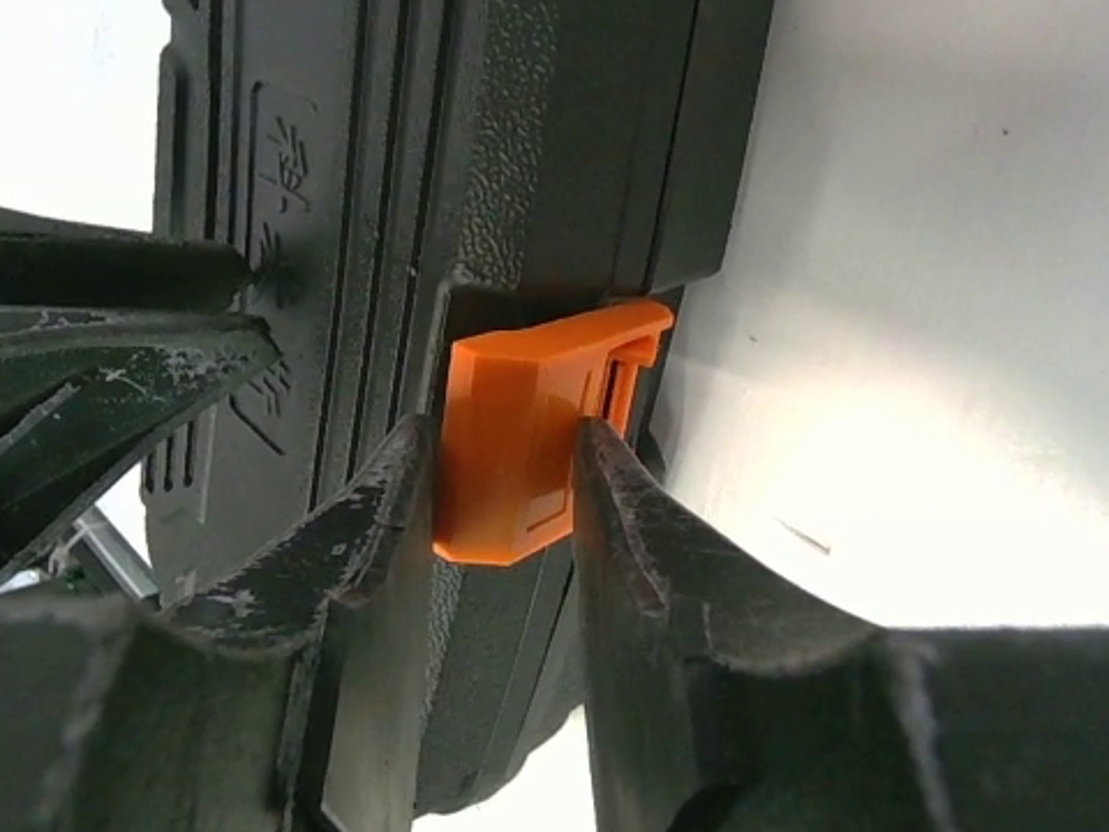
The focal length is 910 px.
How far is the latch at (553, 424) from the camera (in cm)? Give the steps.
Physical size ≈ 3.6 cm
Opposite edges: (542, 547), (563, 319)
Size in the image = √((563 - 542)² + (547 - 319)²) = 229 px
Distance = focal length × physical size / size in the image = 910 × 3.6 / 229 = 14.3 cm
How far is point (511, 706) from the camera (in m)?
0.19
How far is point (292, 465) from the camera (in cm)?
20.5
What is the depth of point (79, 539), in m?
0.52
